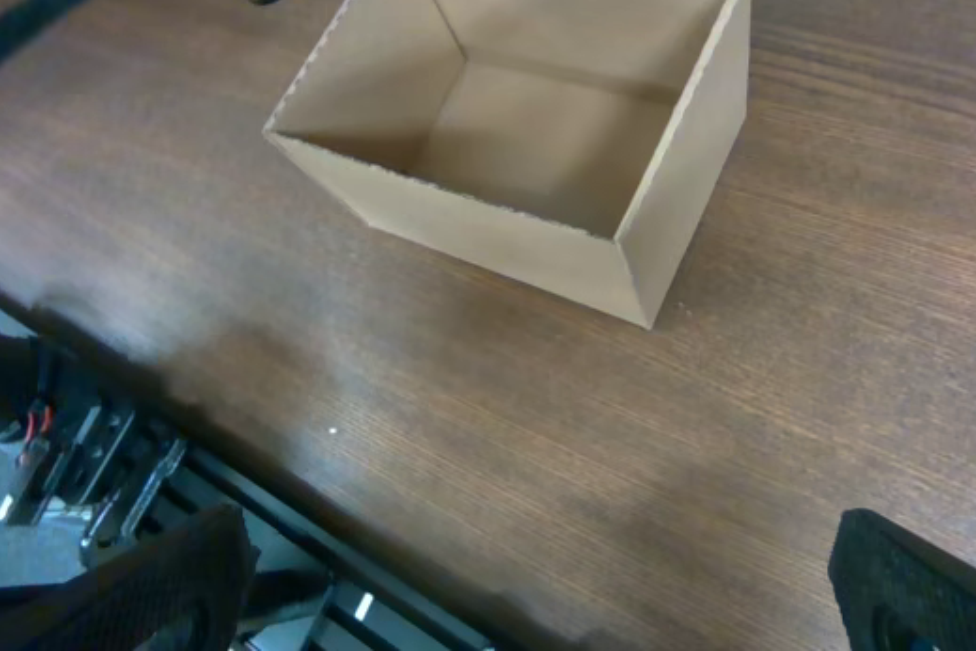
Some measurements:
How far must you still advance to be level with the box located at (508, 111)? approximately 33.0 centimeters
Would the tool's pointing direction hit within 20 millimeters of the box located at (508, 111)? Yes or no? no
